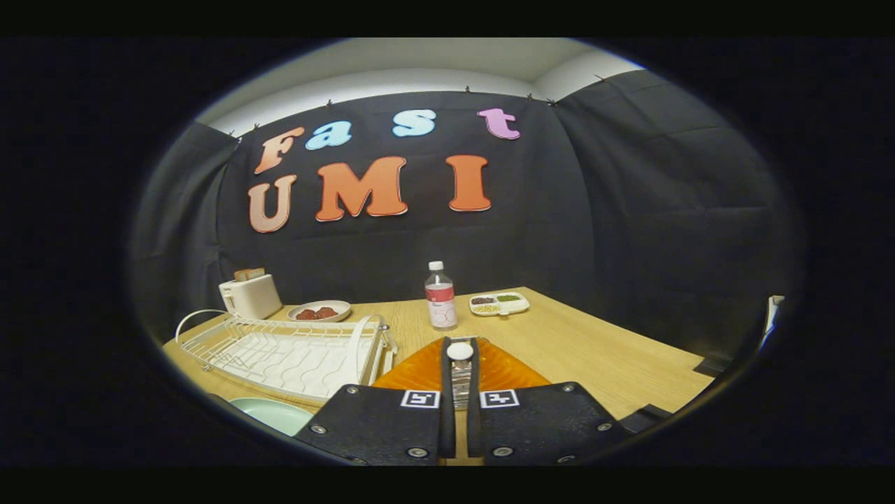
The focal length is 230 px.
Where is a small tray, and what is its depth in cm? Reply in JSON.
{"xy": [511, 306], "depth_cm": 56.8}
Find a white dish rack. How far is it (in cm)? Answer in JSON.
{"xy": [296, 358], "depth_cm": 32.8}
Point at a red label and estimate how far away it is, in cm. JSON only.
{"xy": [436, 295], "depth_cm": 46.3}
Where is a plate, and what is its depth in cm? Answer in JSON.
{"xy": [305, 306], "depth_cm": 64.6}
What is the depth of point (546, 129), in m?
0.802
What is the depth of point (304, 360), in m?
0.321
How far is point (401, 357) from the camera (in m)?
0.365
